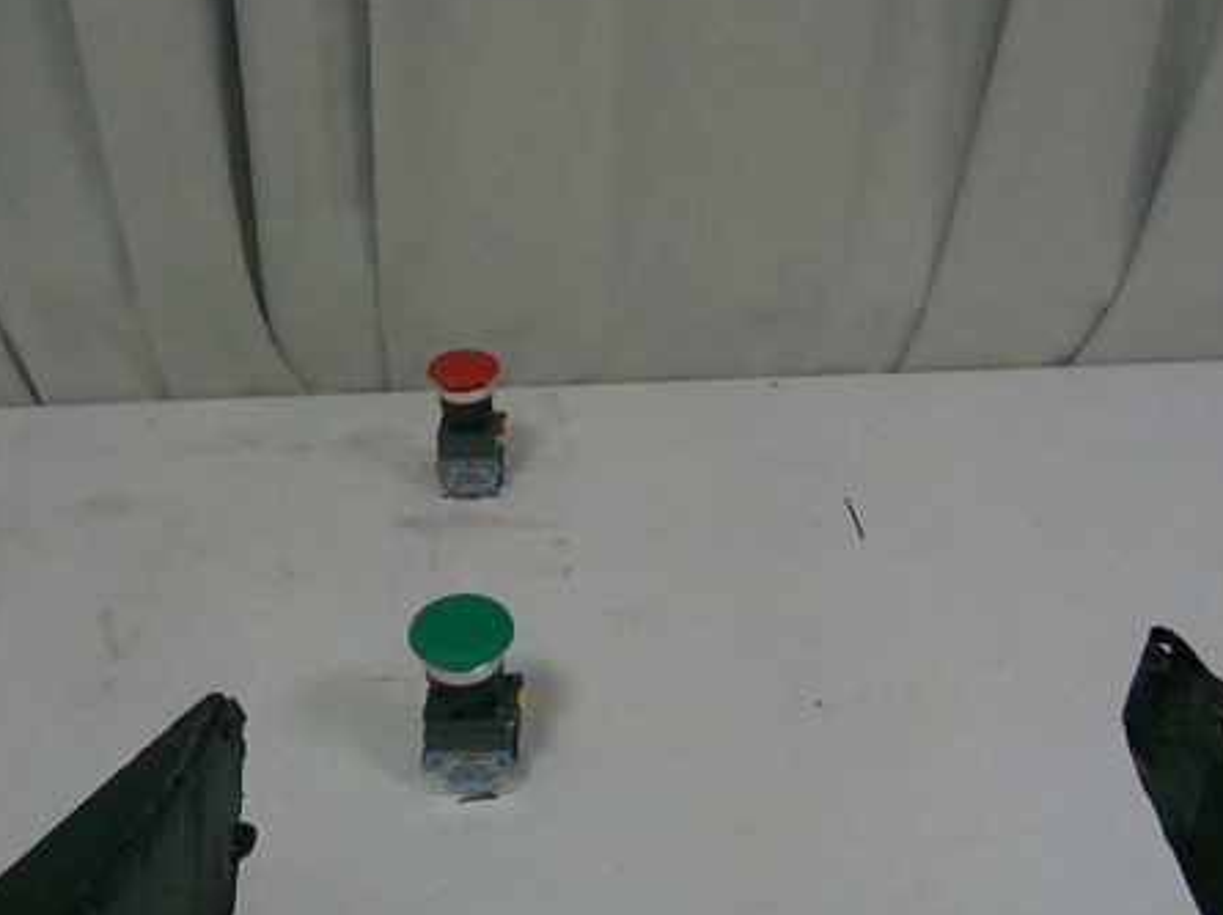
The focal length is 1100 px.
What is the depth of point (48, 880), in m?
0.075
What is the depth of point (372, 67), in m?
0.574
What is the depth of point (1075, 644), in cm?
49.2
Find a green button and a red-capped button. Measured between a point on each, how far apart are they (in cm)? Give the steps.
Green button: at (463, 633), depth: about 39.2 cm
Red-capped button: at (463, 369), depth: about 57.5 cm
Offset across the image: about 10.9 cm
Depth offset = 57.5 - 39.2 = 18.3 cm
Straight-line distance = sqrt(offset across the image^2 + depth offset^2) = sqrt(10.9^2 + 18.3^2) = 21.3 cm
